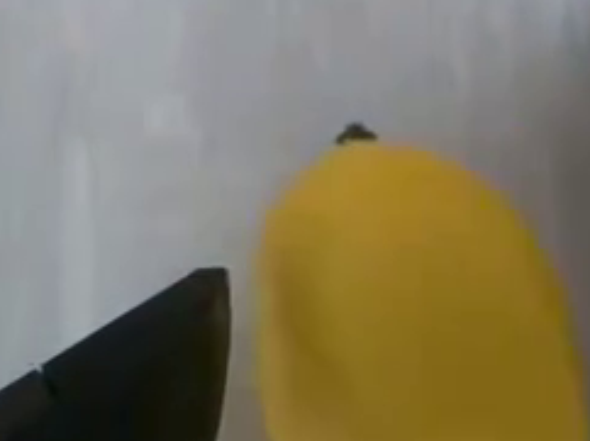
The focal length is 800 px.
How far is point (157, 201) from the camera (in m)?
0.148
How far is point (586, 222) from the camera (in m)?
0.162
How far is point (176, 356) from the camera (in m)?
0.080
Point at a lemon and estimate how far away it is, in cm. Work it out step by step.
Pixel: (418, 359)
Opposite edges: (261, 400), (575, 353)
Apparent size = sqrt((575 - 261)**2 + (400 - 353)**2) = 317 px
Real size ~ 4.6 cm
Depth = focal length * real size / apparent size = 800 * 4.6 / 317 = 11.6 cm
